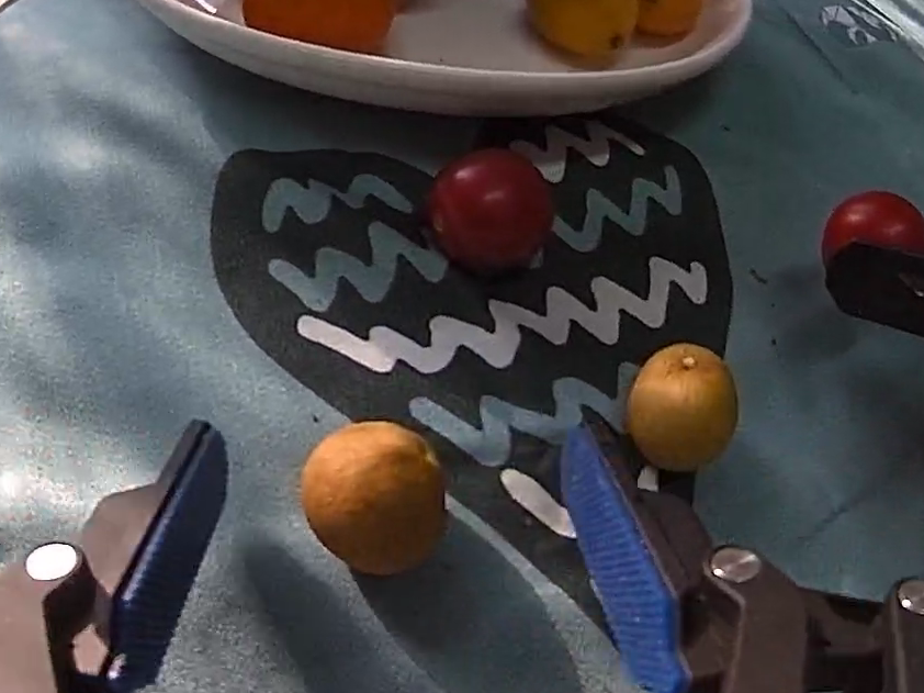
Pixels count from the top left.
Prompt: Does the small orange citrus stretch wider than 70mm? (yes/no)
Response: no

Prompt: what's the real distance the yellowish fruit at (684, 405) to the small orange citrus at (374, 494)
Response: A string stretched from the yellowish fruit to the small orange citrus would measure 66mm.

